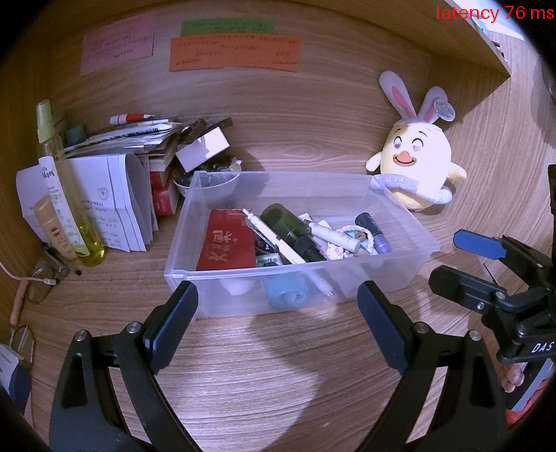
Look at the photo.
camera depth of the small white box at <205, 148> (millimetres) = 272
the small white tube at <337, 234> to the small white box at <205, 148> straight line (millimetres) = 208
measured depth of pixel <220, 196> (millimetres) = 279
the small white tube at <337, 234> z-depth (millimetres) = 240
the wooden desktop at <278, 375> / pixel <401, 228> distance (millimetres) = 221
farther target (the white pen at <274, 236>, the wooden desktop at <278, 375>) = white pen
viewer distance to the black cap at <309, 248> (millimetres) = 229
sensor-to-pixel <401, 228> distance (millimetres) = 242
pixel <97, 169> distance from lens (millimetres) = 163
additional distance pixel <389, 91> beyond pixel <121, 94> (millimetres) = 90
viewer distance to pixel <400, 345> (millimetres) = 61
